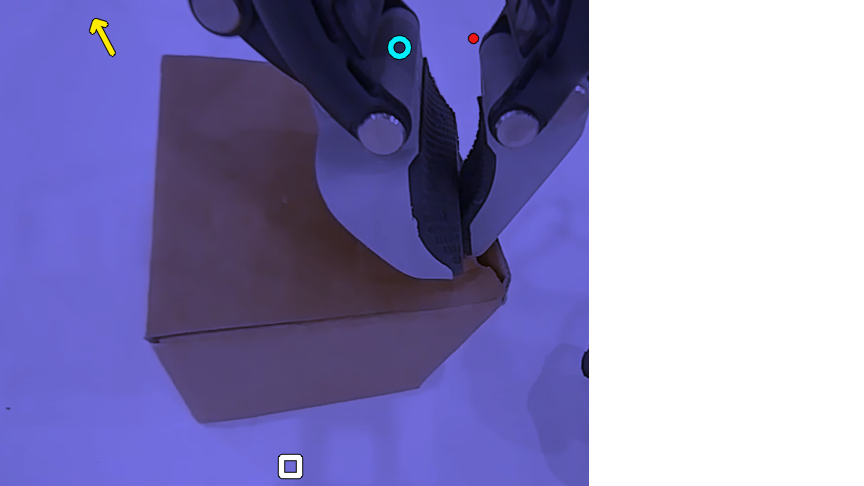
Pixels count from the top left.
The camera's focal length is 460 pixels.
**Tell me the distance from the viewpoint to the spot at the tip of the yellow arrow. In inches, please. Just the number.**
10.8

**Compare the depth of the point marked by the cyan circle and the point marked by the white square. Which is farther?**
point marked by the white square

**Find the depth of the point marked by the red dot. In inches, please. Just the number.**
11.8

